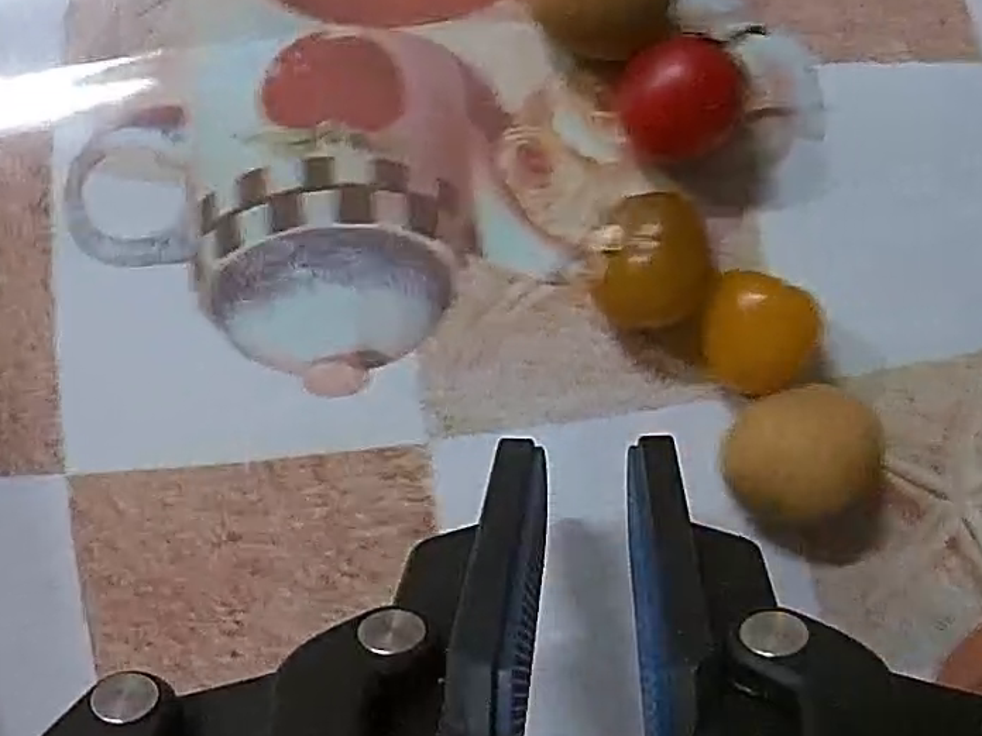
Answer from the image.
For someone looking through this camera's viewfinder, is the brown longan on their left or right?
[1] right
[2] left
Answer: [1]
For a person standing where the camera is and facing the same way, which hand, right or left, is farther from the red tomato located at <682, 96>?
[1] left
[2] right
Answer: [1]
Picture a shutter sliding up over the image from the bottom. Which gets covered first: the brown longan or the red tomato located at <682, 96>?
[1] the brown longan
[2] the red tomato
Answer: [1]
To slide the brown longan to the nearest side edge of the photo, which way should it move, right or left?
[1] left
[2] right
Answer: [2]
